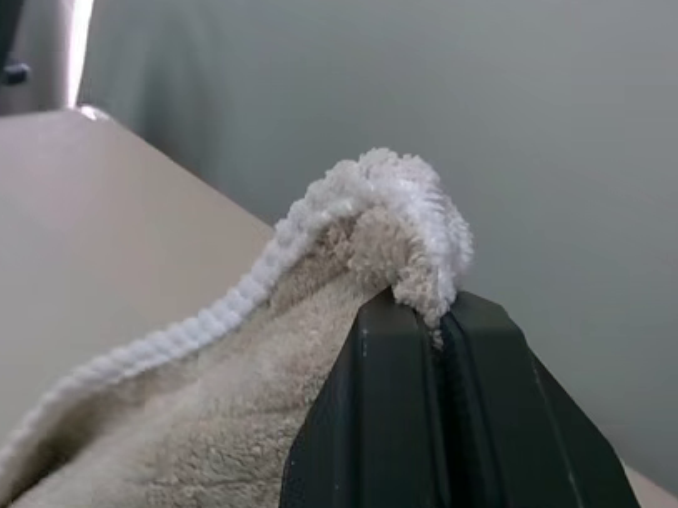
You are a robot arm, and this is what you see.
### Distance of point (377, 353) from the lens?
About 75 millimetres

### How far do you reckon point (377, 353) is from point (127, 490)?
About 66 millimetres

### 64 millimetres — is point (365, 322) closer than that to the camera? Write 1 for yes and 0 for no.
0

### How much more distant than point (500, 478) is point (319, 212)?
About 44 millimetres

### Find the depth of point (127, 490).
About 117 millimetres

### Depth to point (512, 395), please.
About 70 millimetres

